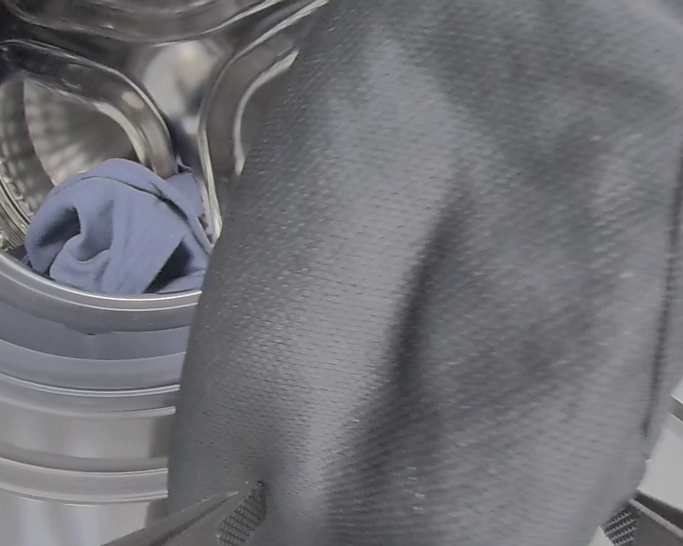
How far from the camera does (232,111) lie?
1.218 ft

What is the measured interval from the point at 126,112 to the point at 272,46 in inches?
6.63

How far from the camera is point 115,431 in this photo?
0.530ft

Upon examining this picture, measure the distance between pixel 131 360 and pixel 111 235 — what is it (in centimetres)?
9.9

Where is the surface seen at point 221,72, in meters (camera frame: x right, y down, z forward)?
(-0.133, -0.212, 0.347)

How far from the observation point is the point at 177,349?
0.554 ft

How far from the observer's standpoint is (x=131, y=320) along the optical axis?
0.20 metres

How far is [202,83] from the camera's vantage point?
1.134 feet

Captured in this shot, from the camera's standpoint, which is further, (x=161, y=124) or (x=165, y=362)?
(x=161, y=124)

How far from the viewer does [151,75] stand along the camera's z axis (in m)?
0.33

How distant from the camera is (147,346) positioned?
6.87 inches

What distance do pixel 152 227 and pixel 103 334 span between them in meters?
0.08

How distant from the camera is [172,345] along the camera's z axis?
17.4 cm

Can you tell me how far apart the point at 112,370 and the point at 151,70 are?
32.1cm

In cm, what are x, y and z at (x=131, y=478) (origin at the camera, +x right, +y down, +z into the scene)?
(-12.7, 11.2, 16.9)

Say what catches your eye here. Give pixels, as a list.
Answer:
- cloth [474,243]

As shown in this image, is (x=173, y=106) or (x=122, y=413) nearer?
(x=122, y=413)
